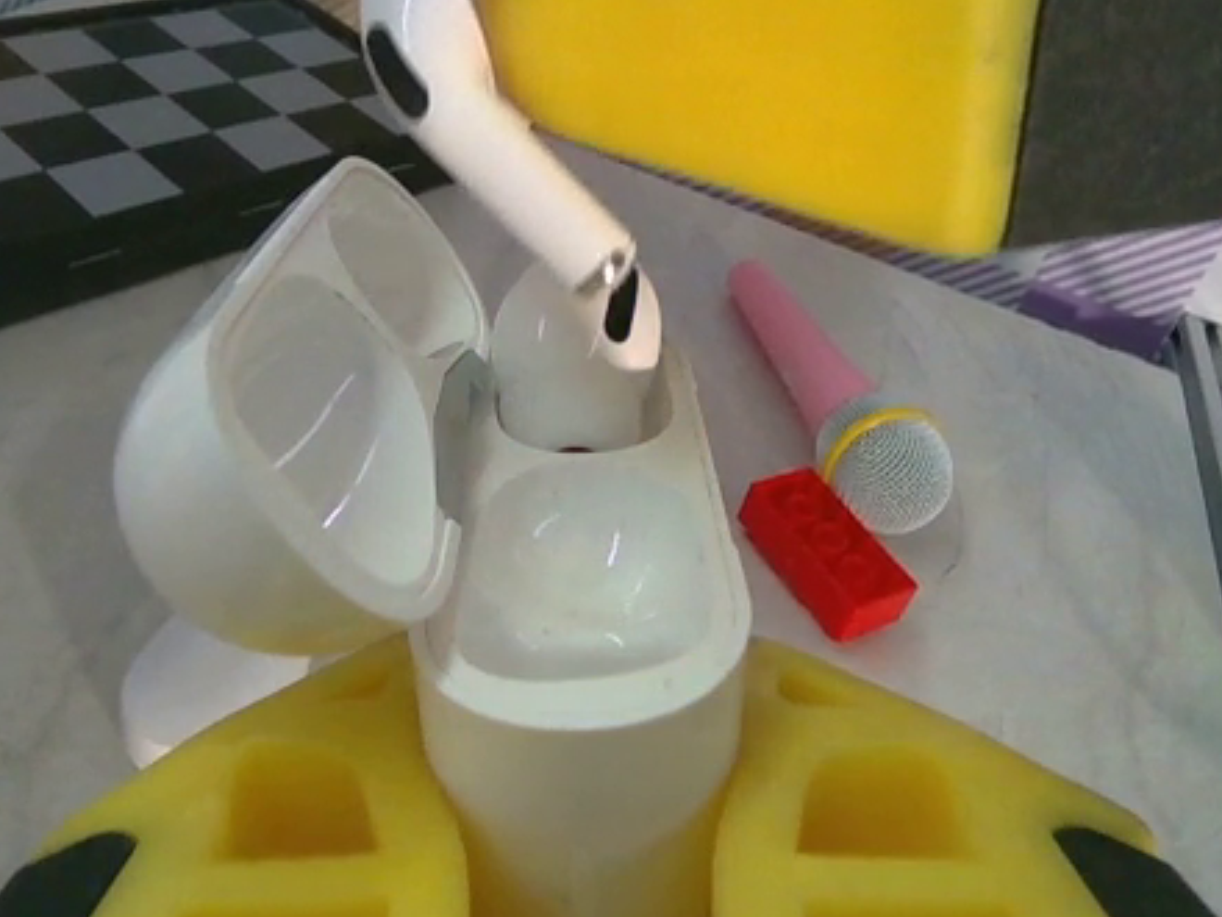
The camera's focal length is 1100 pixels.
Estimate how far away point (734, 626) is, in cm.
6.4
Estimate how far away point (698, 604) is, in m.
0.065
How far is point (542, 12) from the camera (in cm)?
7.5
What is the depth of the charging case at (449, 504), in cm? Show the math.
True size ≈ 4.3 cm
Opposite edges: (233, 273), (718, 793)
Size in pixels = √((718 - 233)² + (793 - 273)²) = 711 px
Distance = focal length × true size / size in pixels = 1100 × 4.3 / 711 = 6.7 cm
